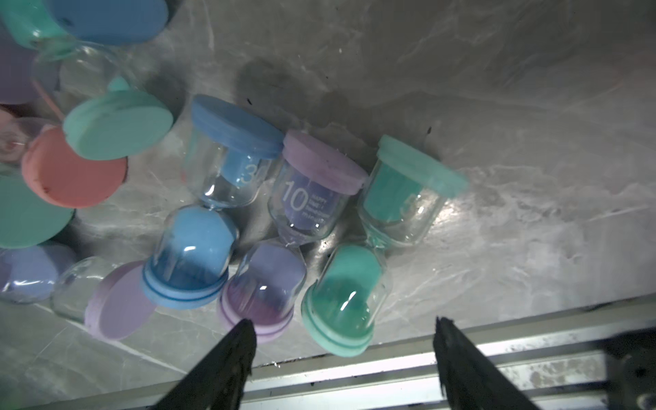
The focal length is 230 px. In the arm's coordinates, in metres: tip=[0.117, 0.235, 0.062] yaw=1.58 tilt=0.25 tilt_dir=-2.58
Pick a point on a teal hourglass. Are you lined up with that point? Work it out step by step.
Teal hourglass: pixel (349, 284)
Spot straight below the gripper: (350, 289)
Error right in the picture ~ -0.001 m
Error up in the picture ~ 0.002 m
Picture right, in the arm's axes = (cos(yaw), sin(yaw)) = (cos(1.58), sin(1.58)) = (-0.009, 1.000)
Picture up, in the arm's axes = (-sin(yaw), cos(yaw)) = (-1.000, -0.009)
Move = error right * picture right + error up * picture up = -0.001 * (-0.009, 1.000) + 0.002 * (-1.000, -0.009) = (-0.002, -0.001) m
Goal = tip + move = (0.117, 0.235) + (-0.002, -0.001) = (0.115, 0.234) m
Distance to move = sqrt((-0.002)**2 + (-0.001)**2) = 0.002 m
Lined up (within 0.02 m)? 0.002 < 0.02, so yes
